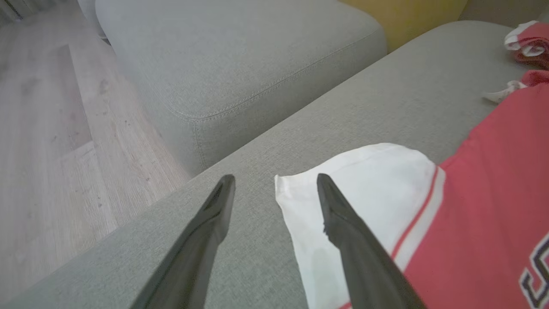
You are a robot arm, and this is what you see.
How far is the white sleeve near (x=364, y=189) from where the picture was taken? 18.1cm
Let me know the depth of the surface at (x=267, y=169). 23.0cm
Is the surface at (x=252, y=101) farther from the camera than the pale wooden floor near (x=43, y=128)? Return a boolean. False
Can you estimate how far the white sleeve near (x=364, y=189) is from the pale wooden floor near (x=43, y=128)? 132.3cm
